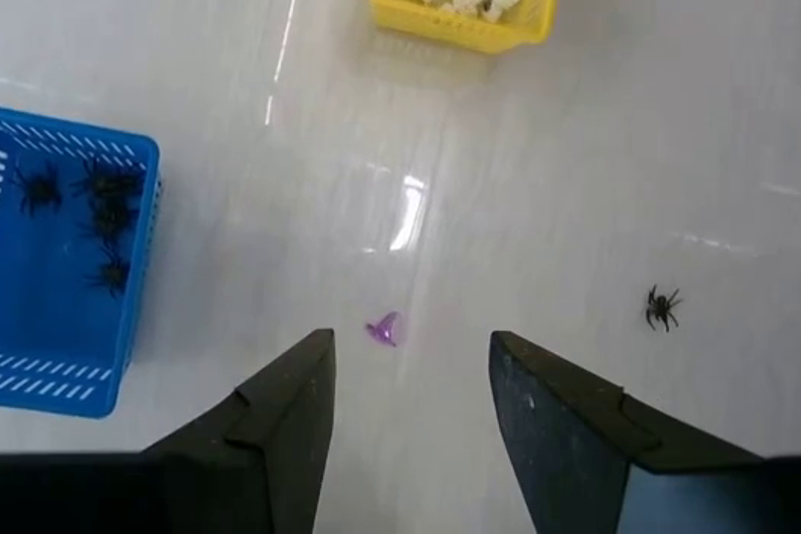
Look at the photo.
Query: Along the line the hand is pointing, how far ahead of the fingertips does the black spider at (662, 305) lie?
Result: 9.2 in along the approach axis.
Query: Compute the lateral displacement of the black spider at (662, 305) from the center of the fingertips.
Result: 8.1 in right, roughly.
